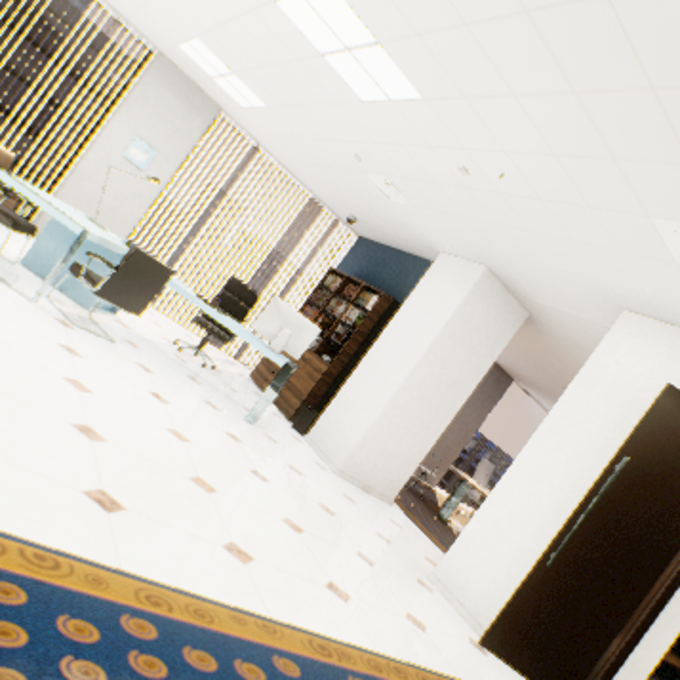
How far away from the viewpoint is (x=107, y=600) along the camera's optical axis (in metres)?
2.10

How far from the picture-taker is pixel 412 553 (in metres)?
5.77

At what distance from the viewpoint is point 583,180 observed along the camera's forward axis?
3922 millimetres

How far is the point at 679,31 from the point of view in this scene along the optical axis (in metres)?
2.44

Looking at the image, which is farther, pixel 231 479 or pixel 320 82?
pixel 320 82

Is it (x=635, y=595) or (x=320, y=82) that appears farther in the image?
(x=320, y=82)

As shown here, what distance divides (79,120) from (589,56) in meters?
64.1

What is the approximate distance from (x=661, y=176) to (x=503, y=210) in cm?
203

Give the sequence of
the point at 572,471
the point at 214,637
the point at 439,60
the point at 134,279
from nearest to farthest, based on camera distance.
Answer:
the point at 214,637 < the point at 439,60 < the point at 572,471 < the point at 134,279

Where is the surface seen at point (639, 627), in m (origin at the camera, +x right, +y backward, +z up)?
(2.25, -4.18, -2.16)

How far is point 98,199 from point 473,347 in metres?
5.56

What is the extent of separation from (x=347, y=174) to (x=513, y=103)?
415 cm

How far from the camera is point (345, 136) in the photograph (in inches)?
257

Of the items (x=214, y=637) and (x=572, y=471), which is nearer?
(x=214, y=637)

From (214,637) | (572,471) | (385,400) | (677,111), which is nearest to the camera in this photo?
(214,637)

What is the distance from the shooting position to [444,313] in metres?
7.20

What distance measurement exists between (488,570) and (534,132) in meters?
3.39

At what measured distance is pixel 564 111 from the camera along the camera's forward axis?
135 inches

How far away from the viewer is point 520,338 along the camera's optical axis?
9178 mm

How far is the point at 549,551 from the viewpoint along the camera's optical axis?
4.34m

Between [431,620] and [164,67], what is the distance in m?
7.92

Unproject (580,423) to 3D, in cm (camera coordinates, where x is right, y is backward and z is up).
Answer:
(208, -501, -73)

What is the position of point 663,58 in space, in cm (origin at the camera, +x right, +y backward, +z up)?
(140, -261, 120)
